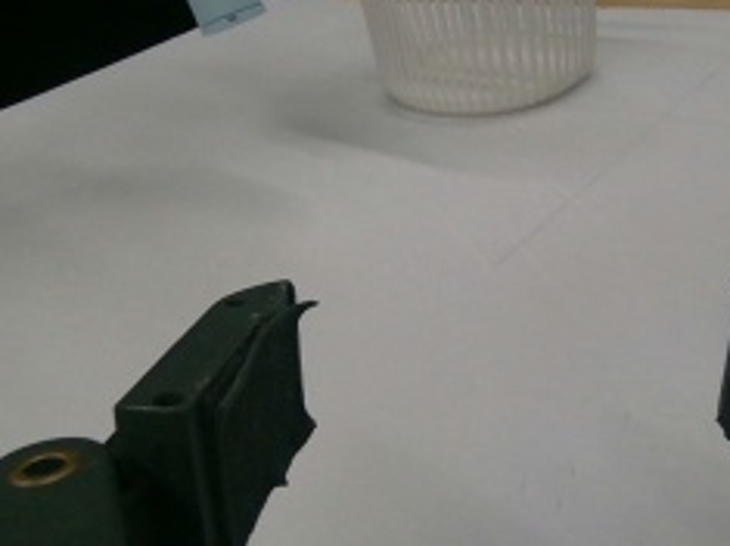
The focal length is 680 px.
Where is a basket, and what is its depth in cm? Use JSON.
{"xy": [476, 17], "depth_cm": 31.6}
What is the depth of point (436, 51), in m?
0.335
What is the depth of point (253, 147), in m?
0.377
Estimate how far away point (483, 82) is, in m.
0.337
